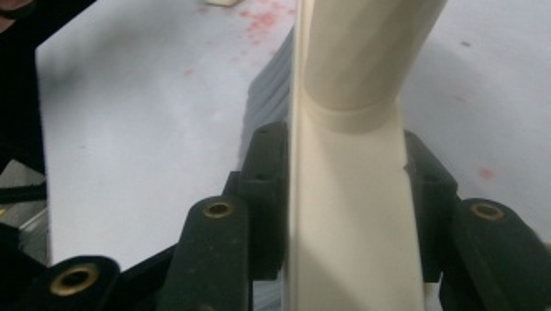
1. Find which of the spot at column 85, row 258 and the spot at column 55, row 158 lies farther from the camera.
spot at column 55, row 158
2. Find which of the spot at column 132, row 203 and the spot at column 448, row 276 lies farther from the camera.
spot at column 132, row 203
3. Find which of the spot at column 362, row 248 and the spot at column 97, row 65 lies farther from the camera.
spot at column 97, row 65
